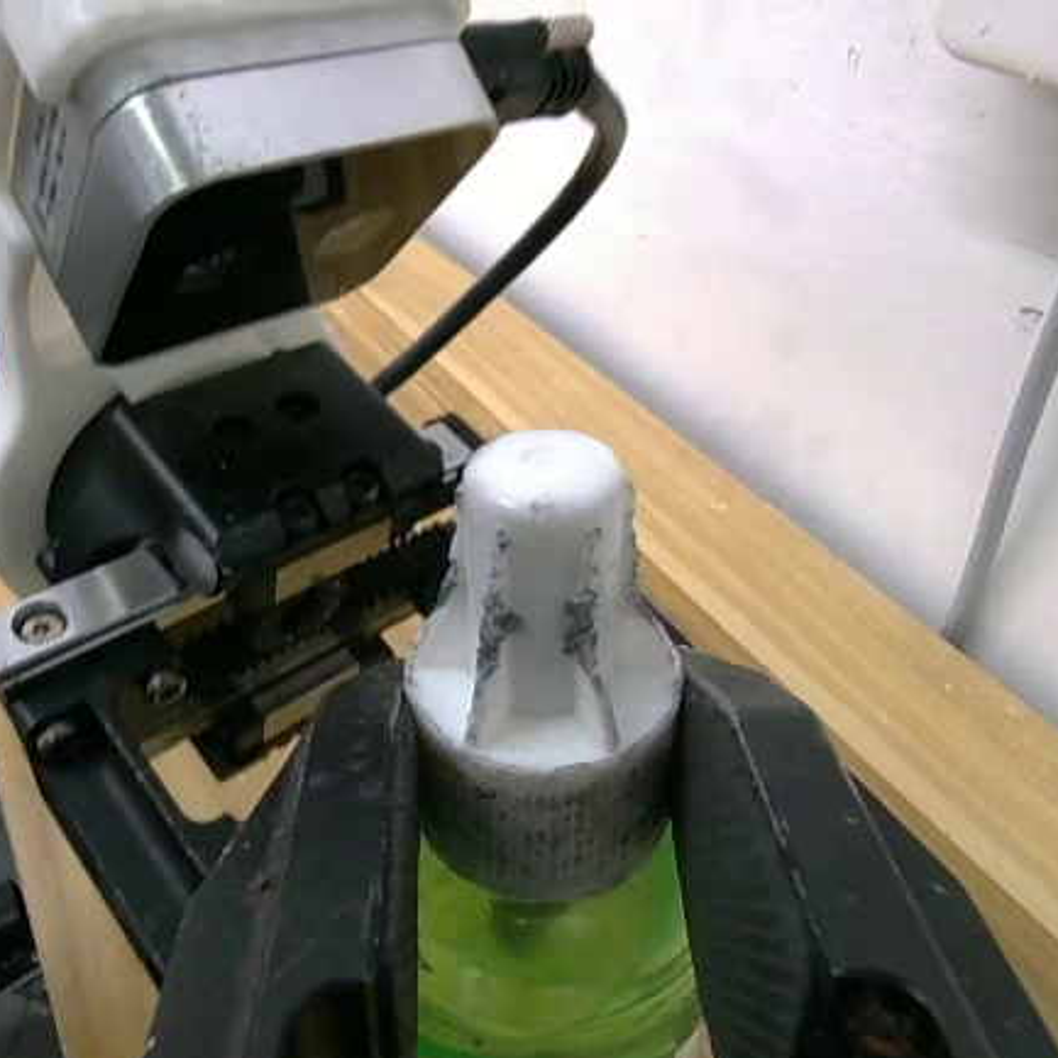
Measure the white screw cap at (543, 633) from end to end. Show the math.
Physical span ≈ 4.3 cm
Opposite edges: (543, 433), (543, 900)
Span in pixels = 900 - 433 = 467 px
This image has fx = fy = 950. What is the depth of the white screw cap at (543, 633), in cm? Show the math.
Distance = focal length * physical span / span in pixels = 950 * 4.3 / 467 = 8.7 cm
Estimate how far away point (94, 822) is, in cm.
11.0
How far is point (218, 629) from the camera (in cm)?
13.4
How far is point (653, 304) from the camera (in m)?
0.416
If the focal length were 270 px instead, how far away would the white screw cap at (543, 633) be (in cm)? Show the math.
Distance = focal length * physical span / span in pixels = 270 * 4.3 / 467 = 2.5 cm
